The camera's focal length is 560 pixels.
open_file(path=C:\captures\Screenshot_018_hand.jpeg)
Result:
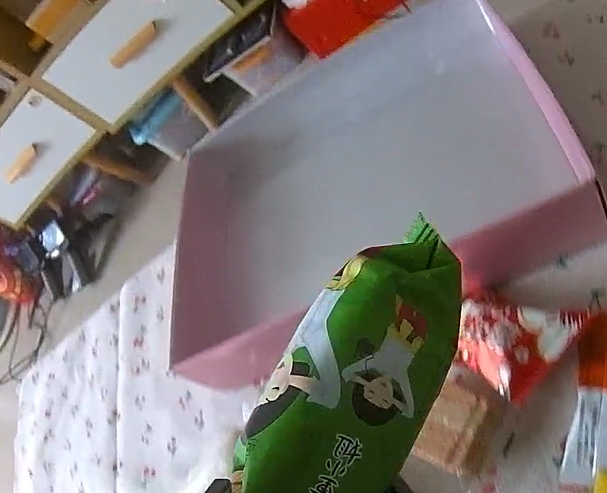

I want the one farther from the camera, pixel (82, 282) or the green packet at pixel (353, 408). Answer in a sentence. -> Of pixel (82, 282) and the green packet at pixel (353, 408), the camera is farther from pixel (82, 282).
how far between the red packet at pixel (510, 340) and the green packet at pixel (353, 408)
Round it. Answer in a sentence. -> The 3D distance between the red packet at pixel (510, 340) and the green packet at pixel (353, 408) comes to 6in.
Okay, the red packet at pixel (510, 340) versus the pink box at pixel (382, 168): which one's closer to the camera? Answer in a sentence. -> Looking at the red packet at pixel (510, 340) and the pink box at pixel (382, 168), the camera sits closer to the red packet.
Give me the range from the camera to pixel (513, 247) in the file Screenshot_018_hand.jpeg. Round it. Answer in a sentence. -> Looking through the camera, pixel (513, 247) in the file Screenshot_018_hand.jpeg is about 10in away.
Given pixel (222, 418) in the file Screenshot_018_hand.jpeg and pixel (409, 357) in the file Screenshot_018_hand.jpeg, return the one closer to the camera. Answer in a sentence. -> Comparing how far pixel (222, 418) in the file Screenshot_018_hand.jpeg and pixel (409, 357) in the file Screenshot_018_hand.jpeg are from the camera, the nearer is pixel (409, 357) in the file Screenshot_018_hand.jpeg.
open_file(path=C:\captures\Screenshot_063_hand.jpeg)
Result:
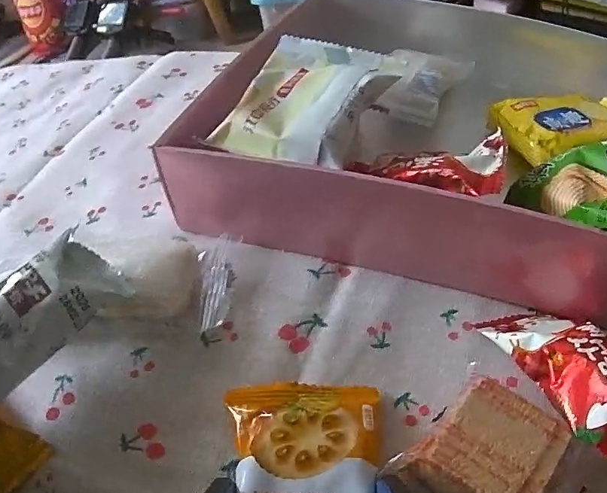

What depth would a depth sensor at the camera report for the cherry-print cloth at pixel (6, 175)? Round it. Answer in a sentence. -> From the lens, the cherry-print cloth at pixel (6, 175) is about 12in away.
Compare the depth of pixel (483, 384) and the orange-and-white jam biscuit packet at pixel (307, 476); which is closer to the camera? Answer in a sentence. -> Of the orange-and-white jam biscuit packet at pixel (307, 476) and pixel (483, 384), the one nearer the lens is the orange-and-white jam biscuit packet at pixel (307, 476).
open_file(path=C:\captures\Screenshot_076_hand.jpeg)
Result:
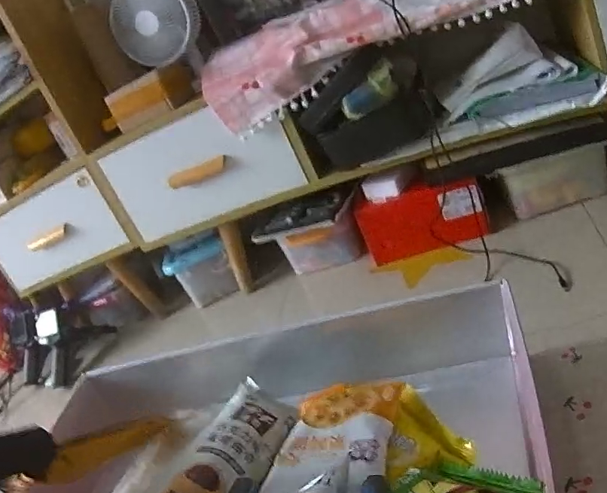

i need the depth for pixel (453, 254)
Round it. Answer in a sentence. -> The distance between the lens and pixel (453, 254) is 39in.
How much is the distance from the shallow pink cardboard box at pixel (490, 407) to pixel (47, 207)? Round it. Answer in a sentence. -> The distance from the shallow pink cardboard box at pixel (490, 407) to pixel (47, 207) is 42in.
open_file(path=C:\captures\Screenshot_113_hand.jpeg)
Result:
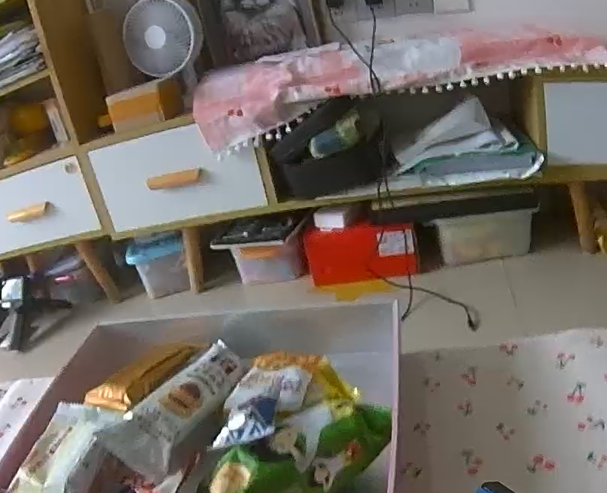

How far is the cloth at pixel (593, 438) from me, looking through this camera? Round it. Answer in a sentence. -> The cloth at pixel (593, 438) has a depth from the camera of 12in.
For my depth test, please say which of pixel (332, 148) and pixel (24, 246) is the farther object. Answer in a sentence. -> Between pixel (24, 246) and pixel (332, 148), the one that lies farther from the camera is pixel (24, 246).
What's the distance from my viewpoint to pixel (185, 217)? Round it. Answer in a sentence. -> Pixel (185, 217) is at a depth of 47in.
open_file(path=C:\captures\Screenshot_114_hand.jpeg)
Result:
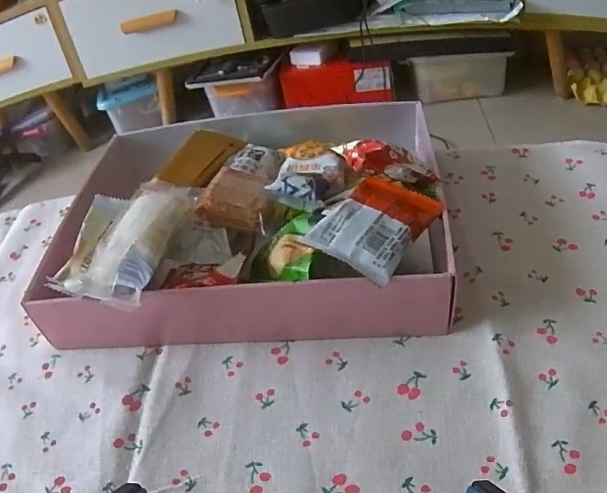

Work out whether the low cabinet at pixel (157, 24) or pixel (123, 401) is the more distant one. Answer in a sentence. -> Of the low cabinet at pixel (157, 24) and pixel (123, 401), the one farther from the camera is the low cabinet at pixel (157, 24).
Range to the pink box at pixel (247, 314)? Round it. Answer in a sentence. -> From the viewpoint of this photo, the pink box at pixel (247, 314) is 12in away.
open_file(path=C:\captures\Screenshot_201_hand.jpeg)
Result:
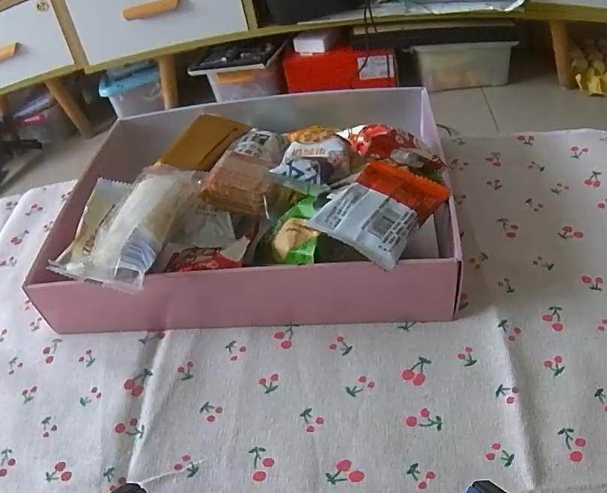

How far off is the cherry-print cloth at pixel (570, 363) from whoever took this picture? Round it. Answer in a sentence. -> Measured from the camera, the cherry-print cloth at pixel (570, 363) is 11in away.
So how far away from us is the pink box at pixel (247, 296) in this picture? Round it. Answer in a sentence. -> By my estimate, the pink box at pixel (247, 296) is 12in from the camera.
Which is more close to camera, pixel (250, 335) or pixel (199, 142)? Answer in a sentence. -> Between pixel (250, 335) and pixel (199, 142), the one closer to the camera is pixel (250, 335).
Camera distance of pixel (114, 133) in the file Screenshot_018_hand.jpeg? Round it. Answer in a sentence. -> The estimated depth of pixel (114, 133) in the file Screenshot_018_hand.jpeg from the camera is 50in.
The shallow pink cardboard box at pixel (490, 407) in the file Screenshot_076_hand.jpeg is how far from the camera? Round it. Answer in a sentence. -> Seen from the camera, the shallow pink cardboard box at pixel (490, 407) in the file Screenshot_076_hand.jpeg lies at a depth of 9in.
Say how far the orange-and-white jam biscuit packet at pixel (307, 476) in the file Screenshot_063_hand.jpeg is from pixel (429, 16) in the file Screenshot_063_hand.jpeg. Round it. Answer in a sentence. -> Between the orange-and-white jam biscuit packet at pixel (307, 476) in the file Screenshot_063_hand.jpeg and pixel (429, 16) in the file Screenshot_063_hand.jpeg, the distance is 12in.
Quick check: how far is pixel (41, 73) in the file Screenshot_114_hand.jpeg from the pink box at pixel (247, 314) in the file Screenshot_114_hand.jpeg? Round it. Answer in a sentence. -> The distance of pixel (41, 73) in the file Screenshot_114_hand.jpeg from the pink box at pixel (247, 314) in the file Screenshot_114_hand.jpeg is about 43in.
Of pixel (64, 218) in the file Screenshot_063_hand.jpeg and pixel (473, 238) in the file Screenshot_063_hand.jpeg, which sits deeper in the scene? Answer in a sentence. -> Between pixel (473, 238) in the file Screenshot_063_hand.jpeg and pixel (64, 218) in the file Screenshot_063_hand.jpeg, the one that lies farther from the camera is pixel (64, 218) in the file Screenshot_063_hand.jpeg.
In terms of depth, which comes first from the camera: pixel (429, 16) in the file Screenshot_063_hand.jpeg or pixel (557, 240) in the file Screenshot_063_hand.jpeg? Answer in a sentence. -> Measured from the camera, the closer of pixel (429, 16) in the file Screenshot_063_hand.jpeg and pixel (557, 240) in the file Screenshot_063_hand.jpeg is pixel (557, 240) in the file Screenshot_063_hand.jpeg.
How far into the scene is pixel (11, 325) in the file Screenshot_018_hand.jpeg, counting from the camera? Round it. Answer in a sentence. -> The distance from the camera to pixel (11, 325) in the file Screenshot_018_hand.jpeg is 62in.
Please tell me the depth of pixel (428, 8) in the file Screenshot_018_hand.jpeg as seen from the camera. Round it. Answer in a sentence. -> The z-distance from the camera to pixel (428, 8) in the file Screenshot_018_hand.jpeg is 14in.
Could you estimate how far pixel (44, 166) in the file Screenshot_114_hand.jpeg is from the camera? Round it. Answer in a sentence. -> Pixel (44, 166) in the file Screenshot_114_hand.jpeg appears at a camera distance of 52in.
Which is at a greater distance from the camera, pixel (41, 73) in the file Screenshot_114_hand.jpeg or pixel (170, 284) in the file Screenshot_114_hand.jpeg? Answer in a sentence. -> As for pixel (41, 73) in the file Screenshot_114_hand.jpeg and pixel (170, 284) in the file Screenshot_114_hand.jpeg, the farther away is pixel (41, 73) in the file Screenshot_114_hand.jpeg.
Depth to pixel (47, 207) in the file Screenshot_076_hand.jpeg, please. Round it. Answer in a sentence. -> The camera sees pixel (47, 207) in the file Screenshot_076_hand.jpeg at a depth of 43in.
